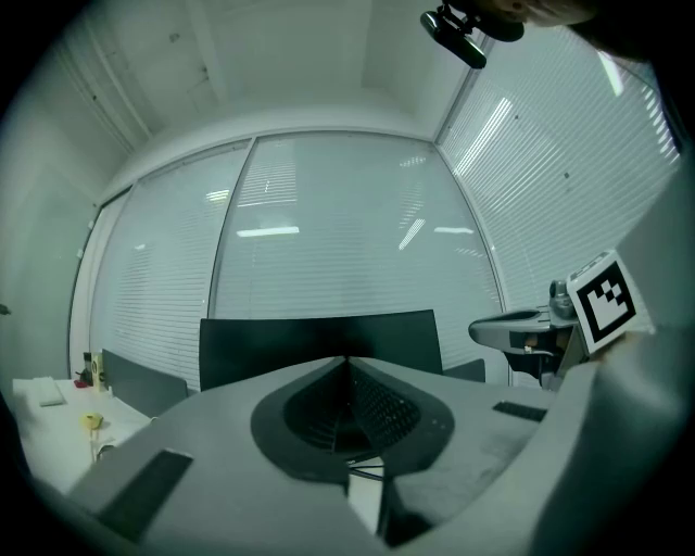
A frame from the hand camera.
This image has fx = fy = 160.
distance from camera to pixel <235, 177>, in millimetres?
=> Its depth is about 687 millimetres.
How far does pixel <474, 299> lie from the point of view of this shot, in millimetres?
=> 610 millimetres.
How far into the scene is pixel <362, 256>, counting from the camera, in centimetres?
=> It's about 61.8 centimetres away.
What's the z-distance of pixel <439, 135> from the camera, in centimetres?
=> Approximately 89.3 centimetres.
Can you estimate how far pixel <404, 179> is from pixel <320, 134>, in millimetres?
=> 645 millimetres or so.
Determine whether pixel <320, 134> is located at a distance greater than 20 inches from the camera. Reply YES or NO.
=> YES
